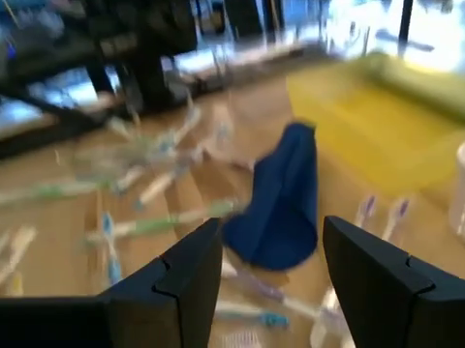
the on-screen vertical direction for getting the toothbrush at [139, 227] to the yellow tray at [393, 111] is up
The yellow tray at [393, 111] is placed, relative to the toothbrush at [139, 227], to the right in this shot.
